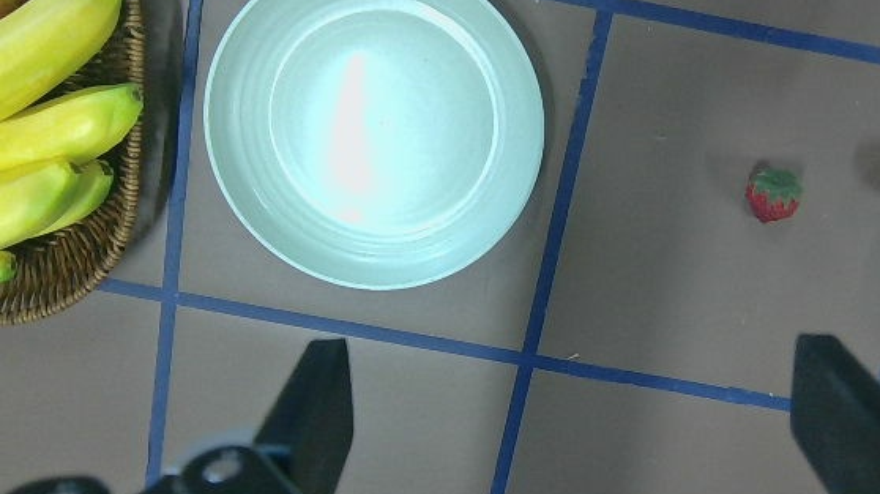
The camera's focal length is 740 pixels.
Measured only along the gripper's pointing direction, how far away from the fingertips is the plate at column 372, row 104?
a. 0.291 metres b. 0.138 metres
a
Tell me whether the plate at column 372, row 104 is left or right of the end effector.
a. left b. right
a
